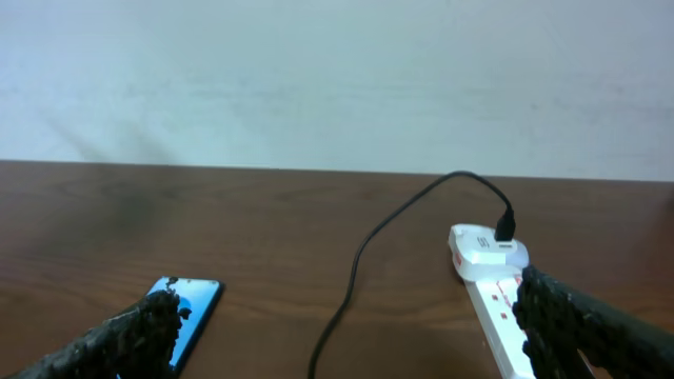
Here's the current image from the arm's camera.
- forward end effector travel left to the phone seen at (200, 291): 20.2 centimetres
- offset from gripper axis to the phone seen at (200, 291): left by 13.8 centimetres, down by 17.1 centimetres
